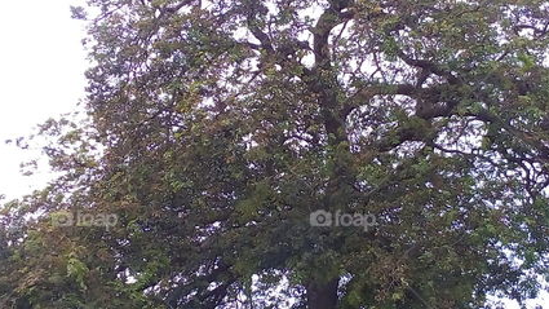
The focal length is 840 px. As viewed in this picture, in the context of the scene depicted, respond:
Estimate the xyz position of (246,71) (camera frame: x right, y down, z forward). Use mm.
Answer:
(-491, -1447, 14799)

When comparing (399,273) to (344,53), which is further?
(344,53)

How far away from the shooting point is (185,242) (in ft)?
49.6

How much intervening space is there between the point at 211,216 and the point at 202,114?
198cm

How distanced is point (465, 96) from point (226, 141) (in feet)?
13.2

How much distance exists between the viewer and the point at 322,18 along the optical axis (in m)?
15.6

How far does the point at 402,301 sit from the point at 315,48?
5032mm

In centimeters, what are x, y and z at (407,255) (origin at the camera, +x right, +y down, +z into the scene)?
(209, 158, 1300)

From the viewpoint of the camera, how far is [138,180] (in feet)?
48.4

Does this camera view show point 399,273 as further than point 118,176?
No

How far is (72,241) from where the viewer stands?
14.0m

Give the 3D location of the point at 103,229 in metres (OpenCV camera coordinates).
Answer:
(-2.96, 1.31, 14.73)

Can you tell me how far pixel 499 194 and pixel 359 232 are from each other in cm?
246

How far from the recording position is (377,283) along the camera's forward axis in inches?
507

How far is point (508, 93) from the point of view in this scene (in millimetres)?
13108

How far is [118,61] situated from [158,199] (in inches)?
116

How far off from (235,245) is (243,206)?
1.18 m

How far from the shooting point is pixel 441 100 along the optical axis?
15171 millimetres

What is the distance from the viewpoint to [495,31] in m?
13.8

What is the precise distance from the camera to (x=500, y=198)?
14.0 m

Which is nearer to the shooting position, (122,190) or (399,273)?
(399,273)
